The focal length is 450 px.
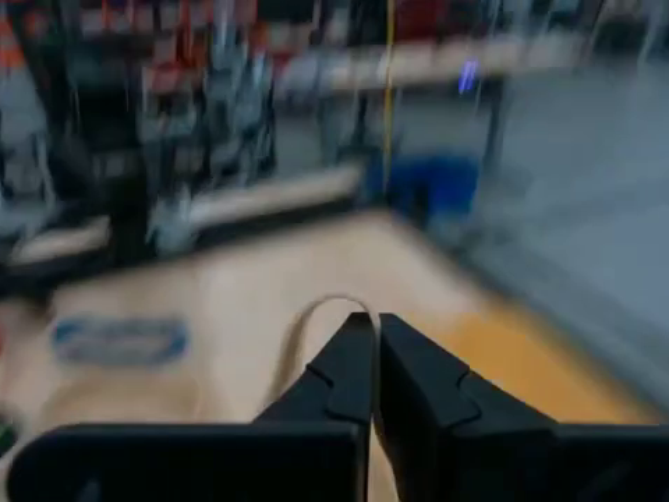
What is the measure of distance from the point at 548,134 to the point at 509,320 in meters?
3.905

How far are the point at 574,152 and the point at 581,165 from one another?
0.882 feet

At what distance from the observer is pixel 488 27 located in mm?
3280

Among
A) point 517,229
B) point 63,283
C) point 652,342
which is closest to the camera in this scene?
point 63,283

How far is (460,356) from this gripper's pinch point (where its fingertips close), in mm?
283

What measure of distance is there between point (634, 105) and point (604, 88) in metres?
0.824

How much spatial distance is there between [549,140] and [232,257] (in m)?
3.661

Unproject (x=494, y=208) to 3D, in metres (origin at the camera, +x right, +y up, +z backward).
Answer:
(0.929, 0.248, -2.653)

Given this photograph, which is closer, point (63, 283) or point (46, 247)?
point (63, 283)

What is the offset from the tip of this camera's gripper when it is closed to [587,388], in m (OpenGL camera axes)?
(0.154, -0.069, -0.182)

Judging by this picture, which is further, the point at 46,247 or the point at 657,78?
the point at 657,78

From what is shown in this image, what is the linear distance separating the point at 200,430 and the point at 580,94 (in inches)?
226.52

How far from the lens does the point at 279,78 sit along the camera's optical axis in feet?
7.175

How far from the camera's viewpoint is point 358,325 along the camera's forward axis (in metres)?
0.098

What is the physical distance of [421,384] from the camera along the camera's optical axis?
0.070 metres

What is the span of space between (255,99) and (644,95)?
14.368 ft

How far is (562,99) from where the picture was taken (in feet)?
15.369

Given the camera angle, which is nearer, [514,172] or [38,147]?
[38,147]

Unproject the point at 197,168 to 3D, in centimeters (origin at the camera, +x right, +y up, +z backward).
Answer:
(-14.2, 8.6, -46.5)

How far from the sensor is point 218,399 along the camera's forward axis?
399 millimetres

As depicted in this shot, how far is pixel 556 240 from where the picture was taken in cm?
228.7

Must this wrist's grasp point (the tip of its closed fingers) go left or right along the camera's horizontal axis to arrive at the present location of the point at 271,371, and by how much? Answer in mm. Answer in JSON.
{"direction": "left", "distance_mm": 69}

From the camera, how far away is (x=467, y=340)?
36.4 centimetres

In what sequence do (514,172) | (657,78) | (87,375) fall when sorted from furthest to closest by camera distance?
(657,78)
(514,172)
(87,375)

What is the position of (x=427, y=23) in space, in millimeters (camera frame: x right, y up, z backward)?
(633, 1562, -3107)

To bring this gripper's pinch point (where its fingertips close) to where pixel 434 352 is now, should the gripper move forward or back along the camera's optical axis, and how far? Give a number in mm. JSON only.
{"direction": "back", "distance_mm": 26}

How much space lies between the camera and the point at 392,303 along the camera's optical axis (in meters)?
0.509
